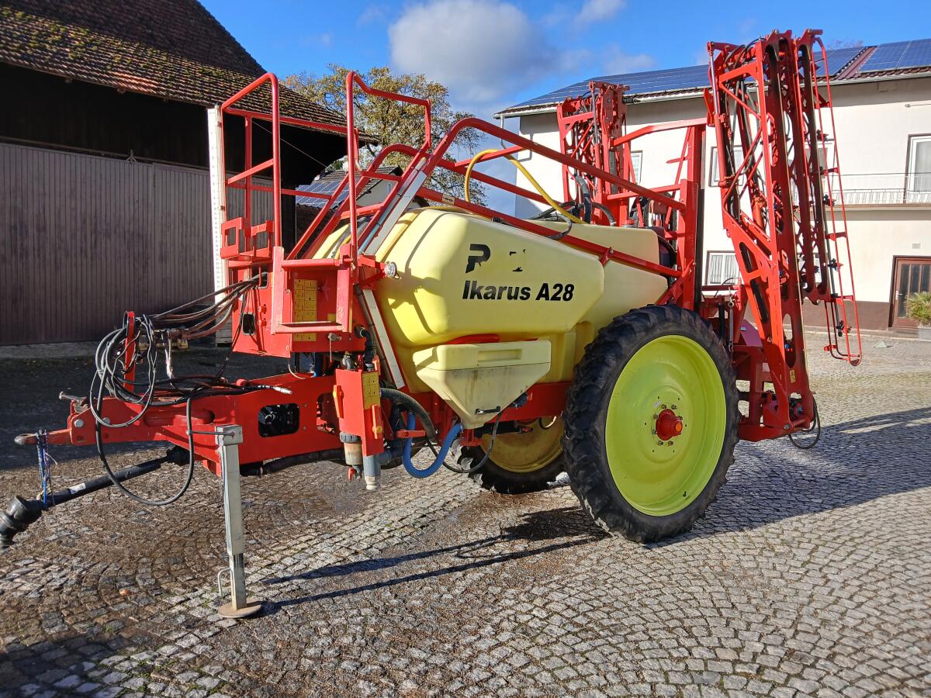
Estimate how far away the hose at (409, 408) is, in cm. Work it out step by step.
Edges: (380, 388), (435, 436)
Actual size ≈ 43.3 cm
Size in the image = sqrt((435 - 380)^2 + (436 - 388)^2) = 73 px
Focal length ≈ 700 px
Depth = focal length * actual size / size in the image = 700 * 43.3 / 73 = 415.2 cm
